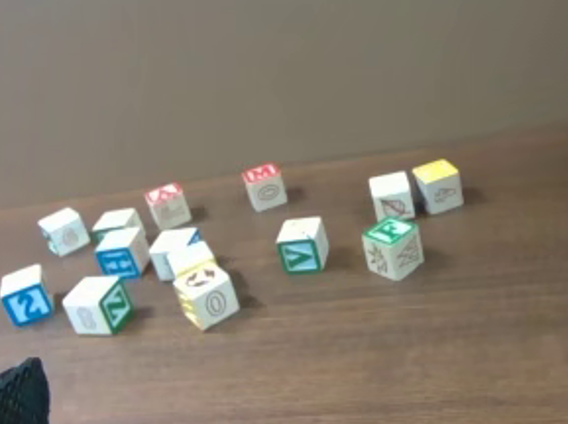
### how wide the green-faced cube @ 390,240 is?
0.039 m.

